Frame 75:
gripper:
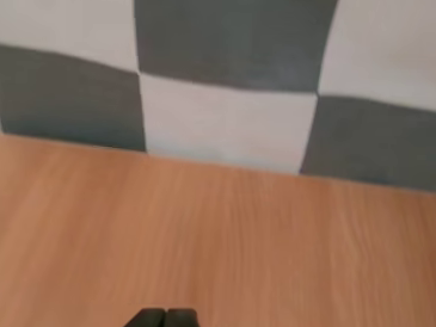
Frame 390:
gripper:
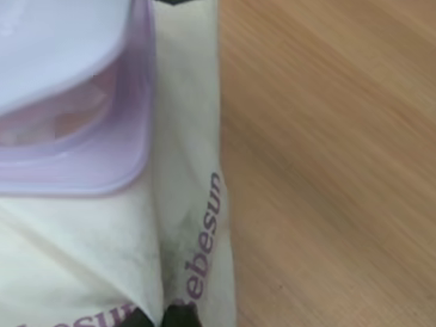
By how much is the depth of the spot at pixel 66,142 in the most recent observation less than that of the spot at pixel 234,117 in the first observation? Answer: 27.4 cm
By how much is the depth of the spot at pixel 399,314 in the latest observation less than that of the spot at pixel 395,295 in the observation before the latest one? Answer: 16.7 cm
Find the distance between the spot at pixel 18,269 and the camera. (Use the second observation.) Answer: approximately 14.6 cm
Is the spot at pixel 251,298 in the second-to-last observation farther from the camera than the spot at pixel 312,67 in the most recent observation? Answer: yes
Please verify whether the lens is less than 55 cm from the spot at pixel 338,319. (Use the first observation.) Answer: yes
